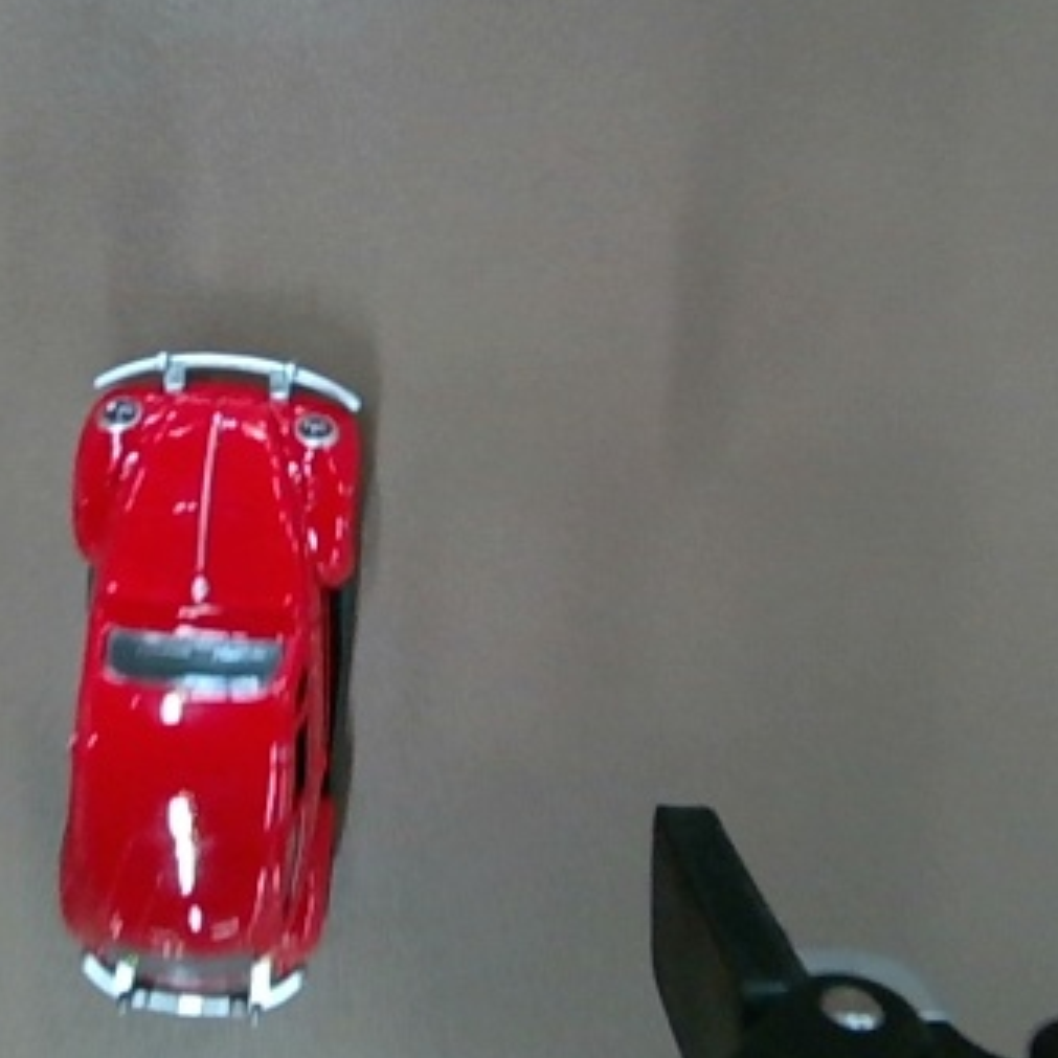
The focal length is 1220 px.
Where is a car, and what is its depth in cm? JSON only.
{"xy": [218, 459], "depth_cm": 18.1}
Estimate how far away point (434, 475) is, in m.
0.208
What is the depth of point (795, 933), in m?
0.223
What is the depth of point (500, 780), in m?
0.217
